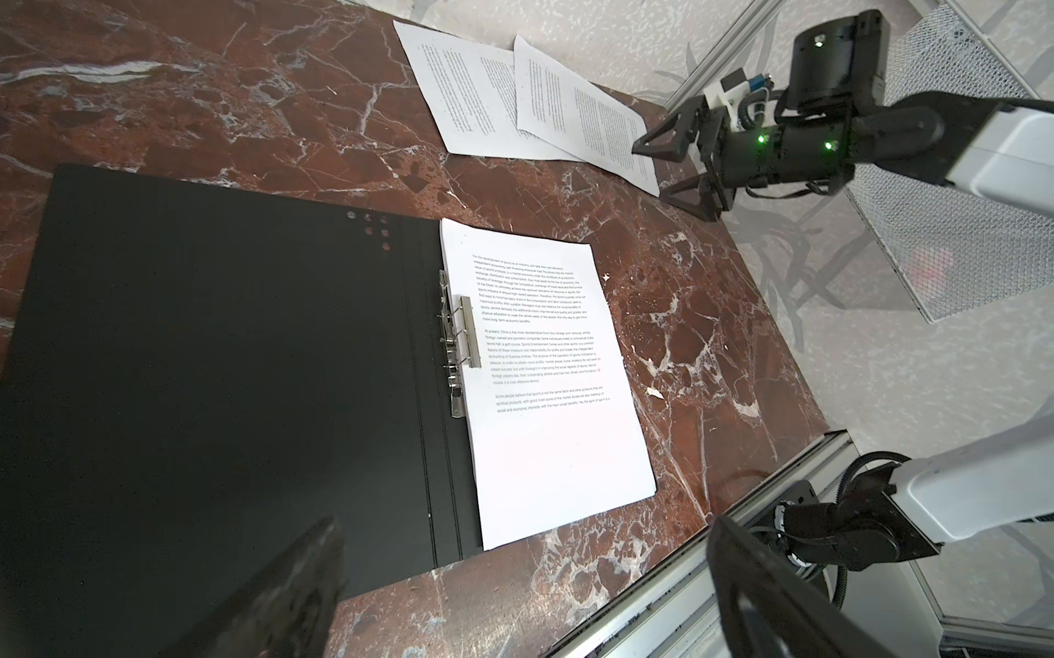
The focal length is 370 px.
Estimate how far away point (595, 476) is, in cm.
37.6
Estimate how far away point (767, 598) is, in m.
0.071
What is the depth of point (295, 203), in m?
0.335
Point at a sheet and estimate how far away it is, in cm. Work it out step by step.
Pixel: (565, 111)
Edges: (515, 79), (654, 170)
Size in pixels = sqrt((654 - 515)^2 + (170 - 79)^2) = 166 px
True size: about 29.4 cm
Distance from the camera = focal length * true size / size in pixels = 370 * 29.4 / 166 = 65.5 cm
